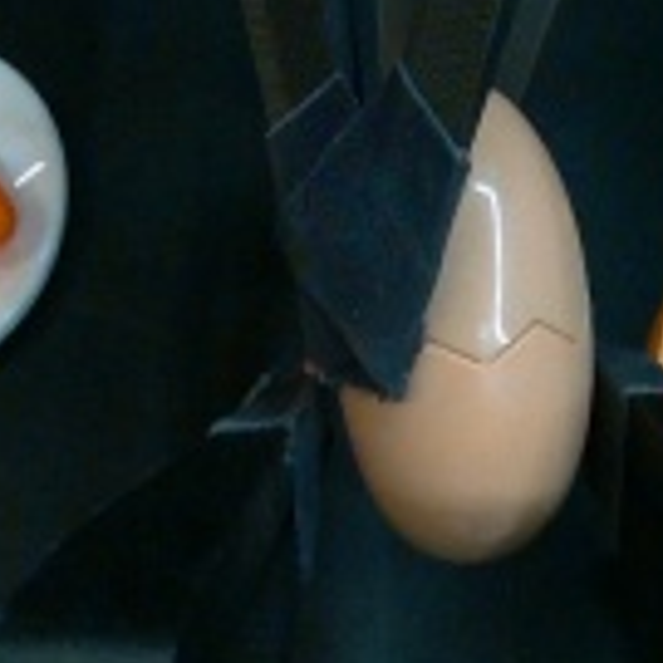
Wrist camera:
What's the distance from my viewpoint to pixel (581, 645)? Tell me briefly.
The camera is 27.2cm from pixel (581, 645).
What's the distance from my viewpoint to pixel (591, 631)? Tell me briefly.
The camera is 27.4cm from pixel (591, 631).
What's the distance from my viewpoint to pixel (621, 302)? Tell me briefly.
The camera is 31.5cm from pixel (621, 302).
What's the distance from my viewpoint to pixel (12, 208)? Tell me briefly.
The camera is 28.4cm from pixel (12, 208).
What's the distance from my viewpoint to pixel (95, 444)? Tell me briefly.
The camera is 28.0cm from pixel (95, 444).
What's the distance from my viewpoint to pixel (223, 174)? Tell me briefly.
The camera is 31.9cm from pixel (223, 174).
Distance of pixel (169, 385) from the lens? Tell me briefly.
I'd estimate 28.8cm.
